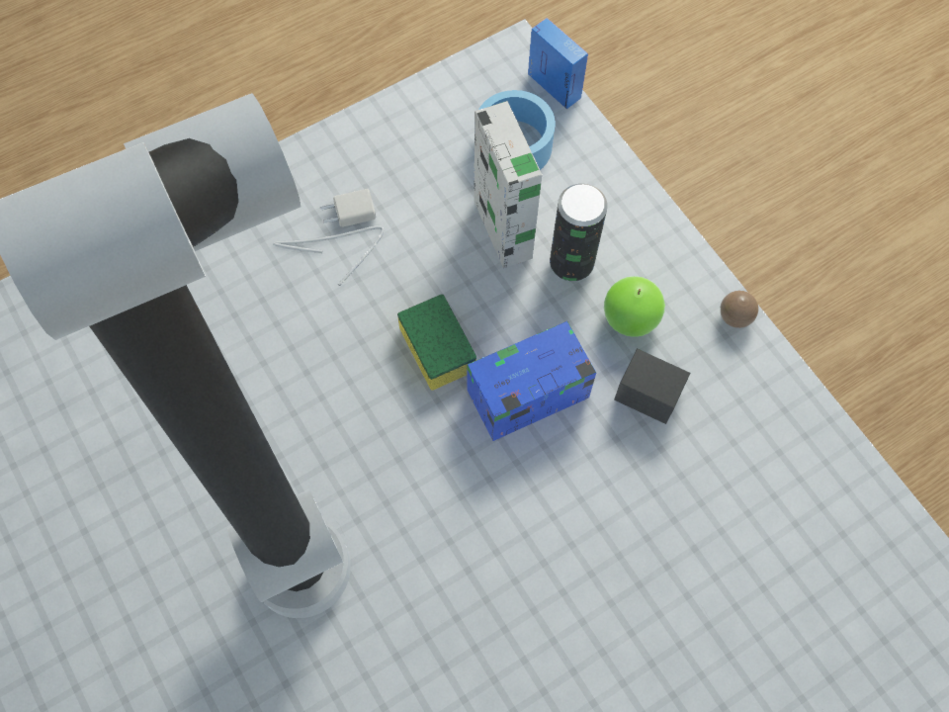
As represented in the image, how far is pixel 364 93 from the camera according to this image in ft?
6.899

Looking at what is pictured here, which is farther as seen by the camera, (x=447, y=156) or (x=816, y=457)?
(x=447, y=156)

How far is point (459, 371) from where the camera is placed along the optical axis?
1167 mm

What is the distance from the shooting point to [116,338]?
0.593 m

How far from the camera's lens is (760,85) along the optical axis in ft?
6.941

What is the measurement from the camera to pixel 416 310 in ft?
3.869

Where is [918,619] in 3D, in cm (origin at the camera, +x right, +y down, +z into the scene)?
(45.6, 27.0, 108.5)

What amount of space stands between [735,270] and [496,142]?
3.169 ft

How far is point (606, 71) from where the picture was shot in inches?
83.75

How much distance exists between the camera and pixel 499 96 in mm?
1285

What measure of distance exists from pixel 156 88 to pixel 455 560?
1389 mm

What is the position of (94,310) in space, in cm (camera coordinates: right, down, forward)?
(-19.4, -2.4, 54.1)

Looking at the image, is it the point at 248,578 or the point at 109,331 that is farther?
the point at 248,578

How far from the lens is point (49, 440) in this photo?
1.157 meters

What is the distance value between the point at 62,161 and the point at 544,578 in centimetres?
141.0

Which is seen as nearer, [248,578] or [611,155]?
[248,578]

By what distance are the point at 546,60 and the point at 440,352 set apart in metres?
0.405

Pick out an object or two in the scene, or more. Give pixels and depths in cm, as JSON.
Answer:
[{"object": "box", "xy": [557, 63], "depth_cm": 128.3}]
